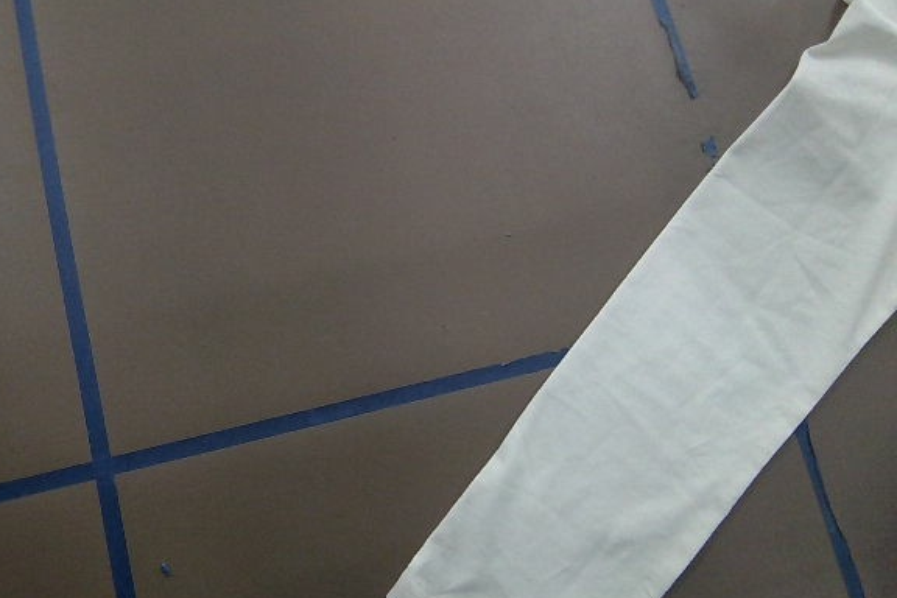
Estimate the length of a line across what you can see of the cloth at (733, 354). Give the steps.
Physical span ≈ 13.5 cm
Edge pixels: (628, 276), (809, 411)
Span in the image = √((809 − 628)² + (411 − 276)²) = 226 px
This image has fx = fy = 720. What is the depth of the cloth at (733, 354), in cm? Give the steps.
Depth = focal length × physical span ÷ span in the image = 720 × 13.5 ÷ 226 = 43.0 cm
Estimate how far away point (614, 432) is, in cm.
42.5
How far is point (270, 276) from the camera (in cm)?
42.7
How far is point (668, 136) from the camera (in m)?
0.464
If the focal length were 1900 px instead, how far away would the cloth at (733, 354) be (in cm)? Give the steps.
Depth = focal length × physical span ÷ span in the image = 1900 × 13.5 ÷ 226 = 113.5 cm
